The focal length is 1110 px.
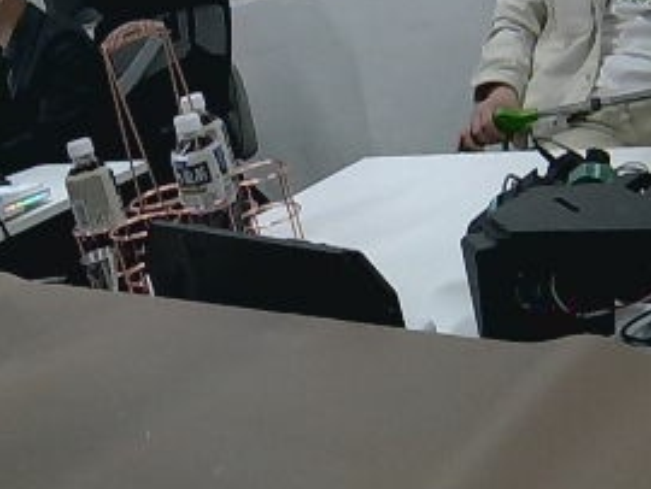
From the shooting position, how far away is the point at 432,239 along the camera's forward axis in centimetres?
131.3

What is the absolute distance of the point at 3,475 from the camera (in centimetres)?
76.6

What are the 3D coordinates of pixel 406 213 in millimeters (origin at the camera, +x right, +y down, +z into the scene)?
(100, -39, 1428)

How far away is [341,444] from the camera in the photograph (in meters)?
0.693

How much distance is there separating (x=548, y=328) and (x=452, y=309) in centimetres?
14.9

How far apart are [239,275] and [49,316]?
0.210 m

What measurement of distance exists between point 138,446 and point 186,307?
26.1cm

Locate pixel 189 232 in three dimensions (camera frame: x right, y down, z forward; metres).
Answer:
(-0.132, -0.012, 1.074)

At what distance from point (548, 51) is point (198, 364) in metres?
1.267

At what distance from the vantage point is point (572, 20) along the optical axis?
193.8 cm

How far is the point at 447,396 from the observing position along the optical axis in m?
0.718

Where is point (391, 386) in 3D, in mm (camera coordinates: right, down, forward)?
(44, 95, 753)

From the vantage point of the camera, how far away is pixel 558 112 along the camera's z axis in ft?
5.989

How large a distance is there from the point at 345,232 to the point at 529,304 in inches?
19.01

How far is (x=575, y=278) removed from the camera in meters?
0.946

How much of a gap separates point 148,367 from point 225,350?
2.61 inches

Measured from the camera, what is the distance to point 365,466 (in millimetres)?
661

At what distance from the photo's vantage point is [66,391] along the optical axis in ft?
2.915
